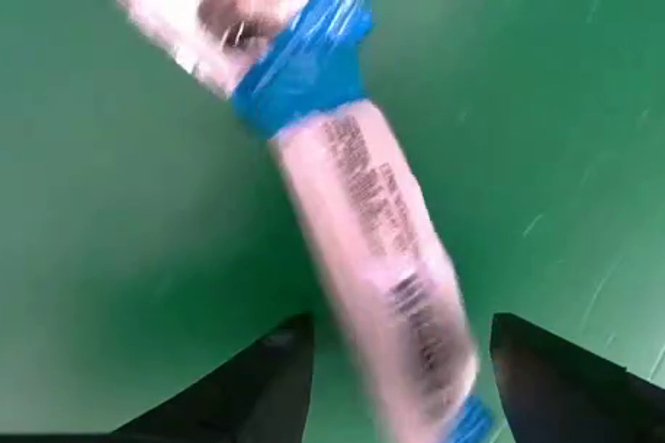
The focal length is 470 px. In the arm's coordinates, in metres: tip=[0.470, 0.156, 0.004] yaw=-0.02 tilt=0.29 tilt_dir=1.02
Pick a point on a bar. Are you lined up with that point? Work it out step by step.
Bar: at (372, 254)
Where the gripper would land: (415, 338)
Gap right in the picture ≈ -0.012 m
Gap up in the picture ≈ 0.022 m
Picture right, in the arm's axes = (cos(yaw), sin(yaw)) = (cos(-0.02), sin(-0.02)) = (1.000, -0.020)
Picture up, in the arm's axes = (-sin(yaw), cos(yaw)) = (0.020, 1.000)
Move = gap right × picture right + gap up × picture up = -0.012 × (1.000, -0.020) + 0.022 × (0.020, 1.000) = (-0.012, 0.022) m
New position = tip + move = (0.470, 0.156) + (-0.012, 0.022) = (0.458, 0.178) m
Distance to move = √((-0.012)² + 0.022²) = 0.025 m
Lined up (within 0.02 m)? 0.025 ≥ 0.02, so no
